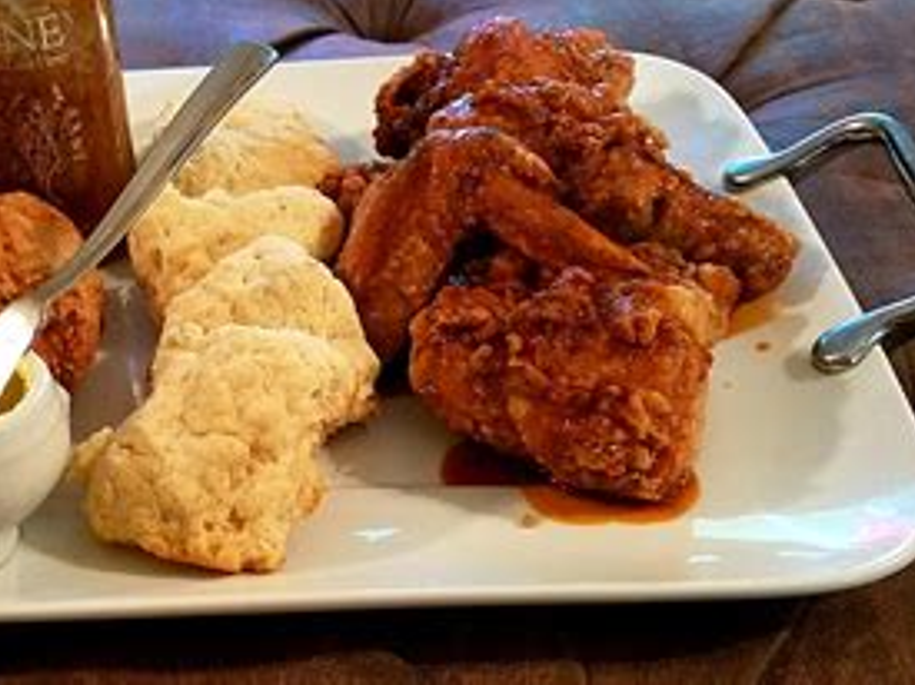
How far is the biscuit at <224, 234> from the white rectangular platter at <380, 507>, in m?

Around 0.121 meters, point to point.

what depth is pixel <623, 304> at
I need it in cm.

The depth is 71.2 centimeters.

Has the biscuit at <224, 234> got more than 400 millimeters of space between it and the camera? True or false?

True.

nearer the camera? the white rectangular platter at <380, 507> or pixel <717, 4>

The white rectangular platter at <380, 507> is the nearer one.

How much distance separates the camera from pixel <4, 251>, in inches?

That's 29.5 inches.

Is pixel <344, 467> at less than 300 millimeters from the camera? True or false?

False.

